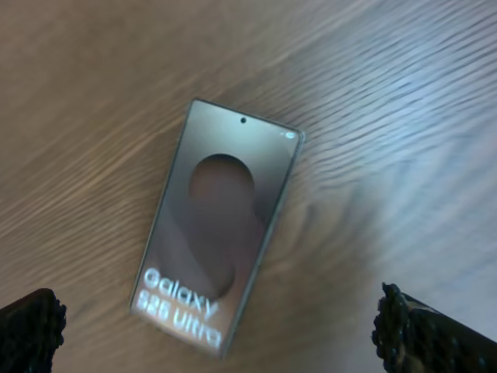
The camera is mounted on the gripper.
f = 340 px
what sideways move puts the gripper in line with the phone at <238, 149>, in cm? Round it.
My estimate is 1cm right.
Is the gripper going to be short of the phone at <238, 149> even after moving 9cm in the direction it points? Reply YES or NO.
YES
